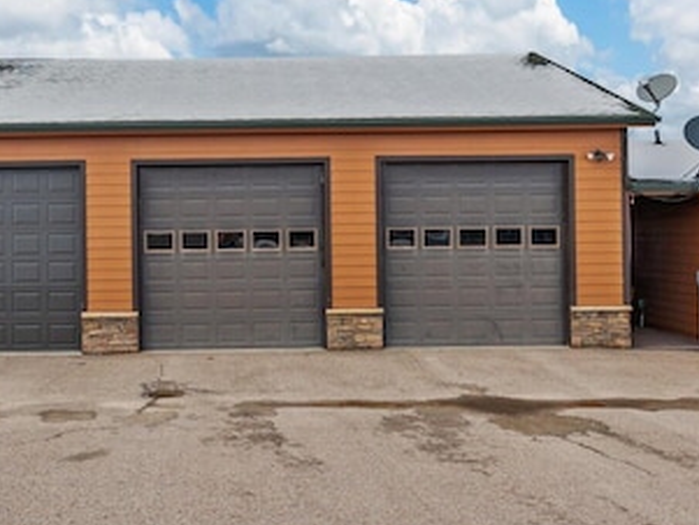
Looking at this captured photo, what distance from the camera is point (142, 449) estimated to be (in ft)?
21.4

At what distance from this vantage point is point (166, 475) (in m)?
5.81

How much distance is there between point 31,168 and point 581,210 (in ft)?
25.9

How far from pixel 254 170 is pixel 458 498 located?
7.02 meters

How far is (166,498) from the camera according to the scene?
529 cm

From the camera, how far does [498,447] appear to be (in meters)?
6.98

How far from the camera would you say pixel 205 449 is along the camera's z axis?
6.59 m

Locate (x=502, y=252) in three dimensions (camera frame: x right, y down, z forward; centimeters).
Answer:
(216, -17, 1216)

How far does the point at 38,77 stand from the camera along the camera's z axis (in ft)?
42.3

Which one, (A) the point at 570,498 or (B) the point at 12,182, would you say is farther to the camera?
(B) the point at 12,182

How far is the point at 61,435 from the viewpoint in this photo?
6.91m

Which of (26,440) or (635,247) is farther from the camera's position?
(635,247)

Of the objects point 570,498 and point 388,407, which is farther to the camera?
point 388,407

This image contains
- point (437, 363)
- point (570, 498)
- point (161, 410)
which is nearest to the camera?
point (570, 498)

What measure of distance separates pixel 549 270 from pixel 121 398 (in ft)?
21.6

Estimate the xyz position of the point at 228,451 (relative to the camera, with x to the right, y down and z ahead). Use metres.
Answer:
(-0.99, 1.52, 6.54)

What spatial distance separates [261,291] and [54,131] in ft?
12.2

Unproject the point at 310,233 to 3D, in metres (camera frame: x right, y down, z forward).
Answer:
(-0.59, -0.42, 11.74)

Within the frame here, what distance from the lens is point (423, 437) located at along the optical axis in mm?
7217

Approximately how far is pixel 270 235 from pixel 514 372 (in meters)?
3.79

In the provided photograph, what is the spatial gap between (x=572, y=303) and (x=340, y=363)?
145 inches

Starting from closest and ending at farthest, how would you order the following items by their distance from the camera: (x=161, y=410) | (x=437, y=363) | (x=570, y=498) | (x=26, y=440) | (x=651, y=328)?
1. (x=570, y=498)
2. (x=26, y=440)
3. (x=161, y=410)
4. (x=437, y=363)
5. (x=651, y=328)

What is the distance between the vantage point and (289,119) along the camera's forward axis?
11.3 meters
